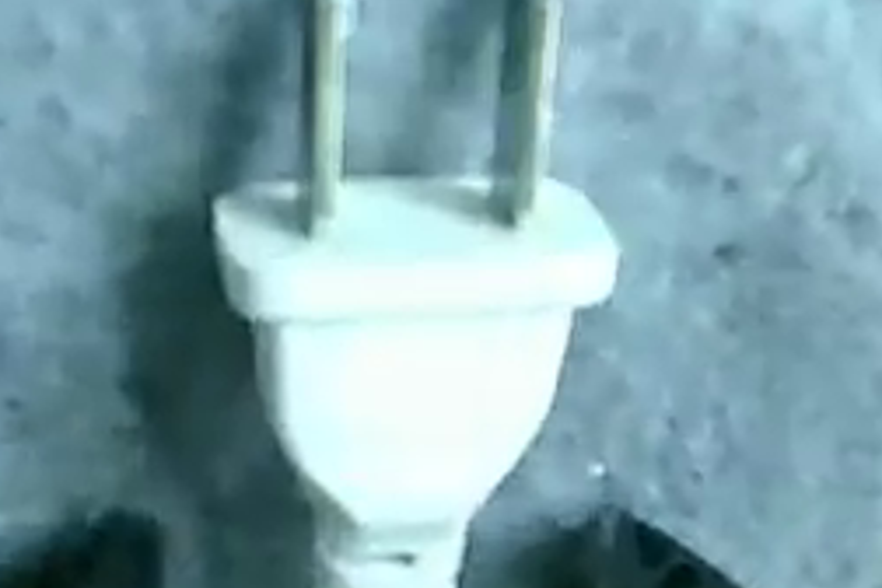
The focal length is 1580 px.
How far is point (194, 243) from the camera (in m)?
0.13
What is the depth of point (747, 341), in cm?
13.7
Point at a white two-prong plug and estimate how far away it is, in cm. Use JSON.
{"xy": [414, 306], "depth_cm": 11.7}
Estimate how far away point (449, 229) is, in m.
0.12
